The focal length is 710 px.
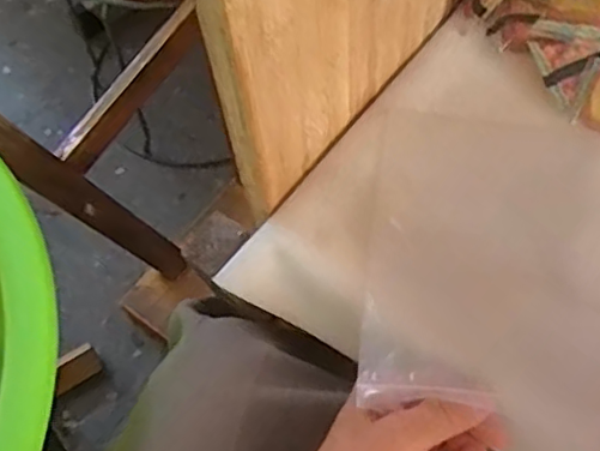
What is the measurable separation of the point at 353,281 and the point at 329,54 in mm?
127

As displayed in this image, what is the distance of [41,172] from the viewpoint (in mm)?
665

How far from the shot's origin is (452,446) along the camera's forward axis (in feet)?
1.235

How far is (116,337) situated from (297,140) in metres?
0.570

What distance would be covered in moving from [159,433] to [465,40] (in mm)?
324

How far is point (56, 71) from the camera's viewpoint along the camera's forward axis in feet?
3.637

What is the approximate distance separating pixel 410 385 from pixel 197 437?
121 mm

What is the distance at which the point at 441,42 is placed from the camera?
49.3 centimetres

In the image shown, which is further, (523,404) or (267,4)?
(523,404)

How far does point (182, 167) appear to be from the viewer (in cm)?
103.4

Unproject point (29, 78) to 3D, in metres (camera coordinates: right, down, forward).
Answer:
(-0.411, -0.223, 1.099)

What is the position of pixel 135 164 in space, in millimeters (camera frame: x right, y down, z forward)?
(-233, -86, 1018)

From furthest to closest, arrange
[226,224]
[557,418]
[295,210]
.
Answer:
[226,224], [295,210], [557,418]

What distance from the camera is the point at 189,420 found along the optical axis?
1.292 feet

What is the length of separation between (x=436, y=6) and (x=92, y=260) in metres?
0.627

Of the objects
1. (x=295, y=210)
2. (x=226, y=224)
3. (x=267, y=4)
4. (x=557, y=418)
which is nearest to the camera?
(x=267, y=4)

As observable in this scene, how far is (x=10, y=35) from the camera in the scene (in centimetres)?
115.8

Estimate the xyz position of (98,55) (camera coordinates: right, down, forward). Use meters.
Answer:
(-0.302, -0.254, 1.079)

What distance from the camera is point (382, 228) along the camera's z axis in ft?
1.362

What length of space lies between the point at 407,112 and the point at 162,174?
0.631 meters

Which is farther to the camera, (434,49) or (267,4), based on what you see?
(434,49)

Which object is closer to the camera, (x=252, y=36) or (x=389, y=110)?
(x=252, y=36)

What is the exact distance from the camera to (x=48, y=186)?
2.221 feet
